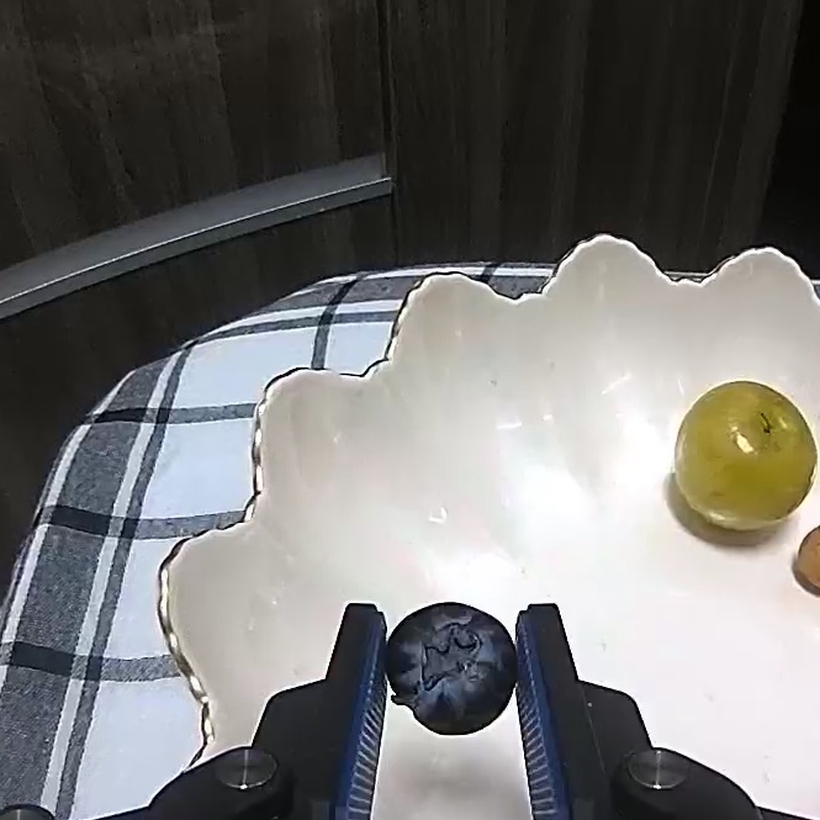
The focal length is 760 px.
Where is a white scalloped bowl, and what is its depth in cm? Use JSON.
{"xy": [337, 460], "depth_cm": 21.2}
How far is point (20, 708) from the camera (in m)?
0.20
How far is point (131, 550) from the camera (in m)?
0.24
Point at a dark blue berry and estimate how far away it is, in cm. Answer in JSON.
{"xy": [450, 666], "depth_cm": 11.0}
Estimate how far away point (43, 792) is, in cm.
18.1
